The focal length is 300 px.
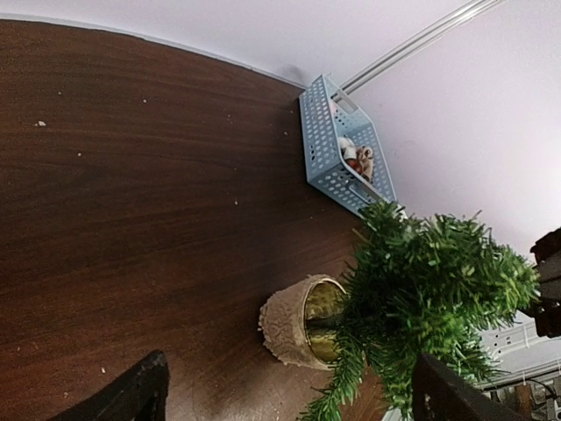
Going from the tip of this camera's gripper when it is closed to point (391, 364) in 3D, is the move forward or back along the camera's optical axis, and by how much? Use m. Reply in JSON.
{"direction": "forward", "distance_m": 0.085}

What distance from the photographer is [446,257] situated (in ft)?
0.59

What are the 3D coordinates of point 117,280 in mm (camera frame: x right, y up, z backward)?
(-150, -53, -227)

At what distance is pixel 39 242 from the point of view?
183 mm

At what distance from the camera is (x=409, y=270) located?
0.19 m

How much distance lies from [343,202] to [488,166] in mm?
448

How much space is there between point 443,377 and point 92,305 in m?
0.25

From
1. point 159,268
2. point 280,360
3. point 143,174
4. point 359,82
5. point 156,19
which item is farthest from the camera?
point 359,82

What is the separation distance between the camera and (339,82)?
2.657 feet

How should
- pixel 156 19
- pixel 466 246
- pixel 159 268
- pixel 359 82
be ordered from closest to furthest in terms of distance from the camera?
pixel 466 246
pixel 159 268
pixel 156 19
pixel 359 82

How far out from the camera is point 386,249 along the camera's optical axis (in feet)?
0.68

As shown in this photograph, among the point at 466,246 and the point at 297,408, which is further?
the point at 297,408

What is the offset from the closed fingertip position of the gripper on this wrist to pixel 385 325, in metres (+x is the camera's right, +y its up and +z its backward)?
(0.068, -0.023, -0.101)

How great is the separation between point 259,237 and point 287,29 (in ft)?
1.42

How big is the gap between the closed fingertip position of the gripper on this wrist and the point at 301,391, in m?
0.28

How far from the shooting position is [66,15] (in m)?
0.26

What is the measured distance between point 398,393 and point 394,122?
77.6cm

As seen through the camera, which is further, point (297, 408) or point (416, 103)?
point (416, 103)

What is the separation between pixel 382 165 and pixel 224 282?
48.6cm

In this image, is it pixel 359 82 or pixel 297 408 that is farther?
pixel 359 82

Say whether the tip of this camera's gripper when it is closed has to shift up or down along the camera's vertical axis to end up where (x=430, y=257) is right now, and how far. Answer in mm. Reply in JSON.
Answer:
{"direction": "up", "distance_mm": 28}

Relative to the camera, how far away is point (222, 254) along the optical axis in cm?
32.5

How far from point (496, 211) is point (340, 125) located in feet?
1.59

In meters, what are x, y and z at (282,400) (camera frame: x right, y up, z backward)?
(-0.006, -0.207, -0.296)

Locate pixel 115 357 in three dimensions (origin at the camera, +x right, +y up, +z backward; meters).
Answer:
(-0.142, -0.113, -0.196)

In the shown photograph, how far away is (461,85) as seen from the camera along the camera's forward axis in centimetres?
65.3

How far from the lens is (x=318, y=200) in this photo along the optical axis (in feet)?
1.73
